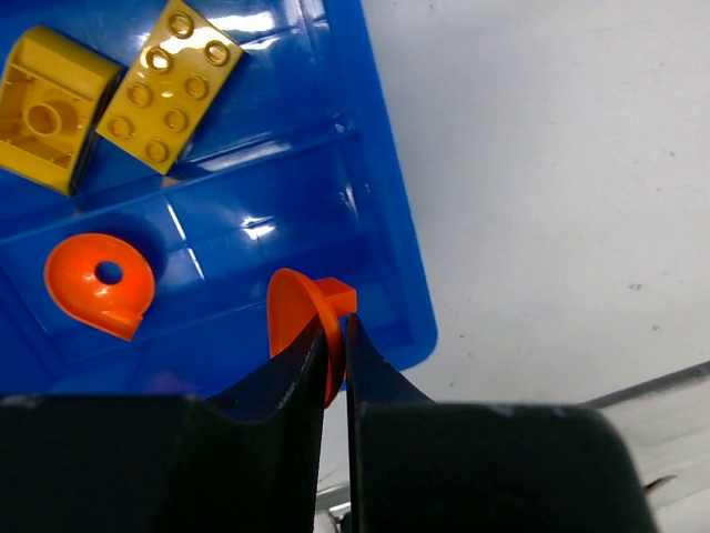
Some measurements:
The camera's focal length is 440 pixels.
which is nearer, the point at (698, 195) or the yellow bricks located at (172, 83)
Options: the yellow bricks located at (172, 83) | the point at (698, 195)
the yellow bricks located at (172, 83)
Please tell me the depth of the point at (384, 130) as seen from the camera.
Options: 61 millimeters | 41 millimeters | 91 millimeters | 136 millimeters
136 millimeters
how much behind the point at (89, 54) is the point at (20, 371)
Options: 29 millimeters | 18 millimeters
29 millimeters
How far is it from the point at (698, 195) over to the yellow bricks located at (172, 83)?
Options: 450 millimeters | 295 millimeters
295 millimeters
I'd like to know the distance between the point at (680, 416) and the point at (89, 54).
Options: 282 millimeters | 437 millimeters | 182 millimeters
437 millimeters
